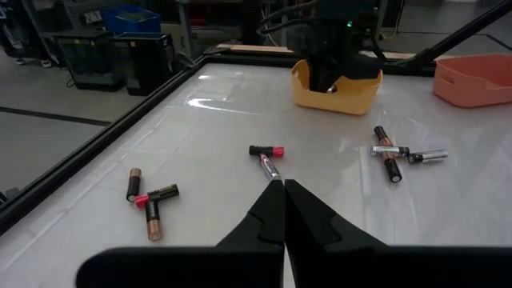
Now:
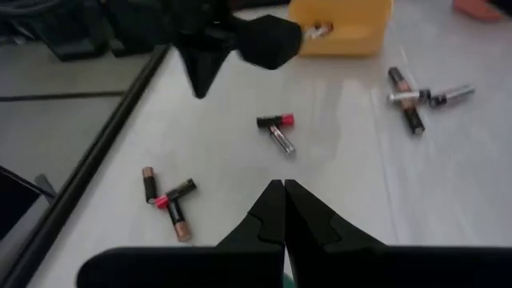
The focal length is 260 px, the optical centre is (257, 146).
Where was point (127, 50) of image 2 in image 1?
[140, 90]
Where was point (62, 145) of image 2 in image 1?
[48, 162]
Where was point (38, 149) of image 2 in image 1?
[22, 162]
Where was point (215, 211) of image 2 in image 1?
[192, 218]
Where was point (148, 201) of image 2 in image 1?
[128, 197]
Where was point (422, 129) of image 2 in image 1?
[399, 178]
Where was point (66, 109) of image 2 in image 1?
[66, 130]
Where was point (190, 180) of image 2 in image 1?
[175, 185]
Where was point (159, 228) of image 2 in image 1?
[132, 224]
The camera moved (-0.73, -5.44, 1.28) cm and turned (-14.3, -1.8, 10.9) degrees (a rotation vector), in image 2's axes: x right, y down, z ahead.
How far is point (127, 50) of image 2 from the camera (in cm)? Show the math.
Same point in image 1: (140, 90)
Lens distortion: small
Without the rotation = (140, 90) rotated by (14.3, 1.8, -10.9) degrees = (126, 44)
Disparity in y = 44 - 50 = -6 px, too small to triangulate
Estimated depth ≈ 232.1 cm
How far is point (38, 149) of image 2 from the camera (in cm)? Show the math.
Same point in image 1: (22, 162)
Lens distortion: small
Without the rotation = (22, 162) rotated by (14.3, 1.8, -10.9) degrees = (38, 140)
Disparity in y = 140 - 149 = -9 px, too small to triangulate
Estimated depth ≈ 171.0 cm
